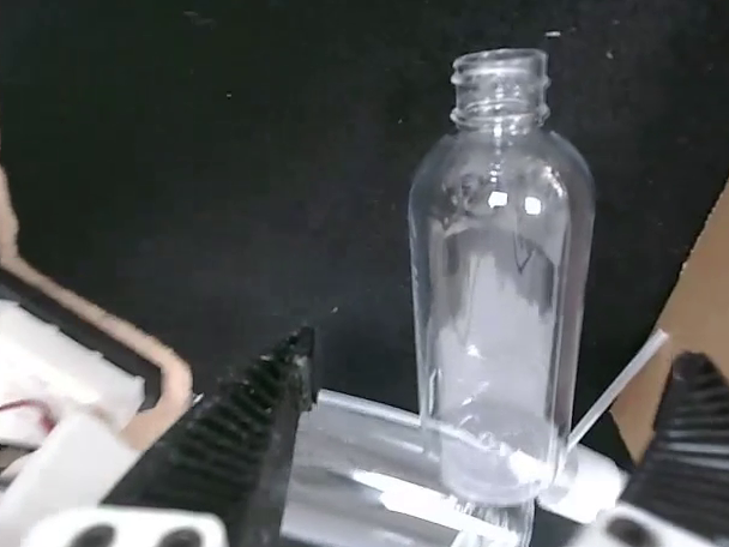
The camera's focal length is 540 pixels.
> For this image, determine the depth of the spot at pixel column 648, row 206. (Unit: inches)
6.0in
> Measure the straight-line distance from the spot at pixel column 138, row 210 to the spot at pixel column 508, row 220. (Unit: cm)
10.7cm
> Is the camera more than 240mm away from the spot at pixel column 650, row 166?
no
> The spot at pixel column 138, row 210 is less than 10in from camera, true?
yes
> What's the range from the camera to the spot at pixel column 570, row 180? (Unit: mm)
146mm
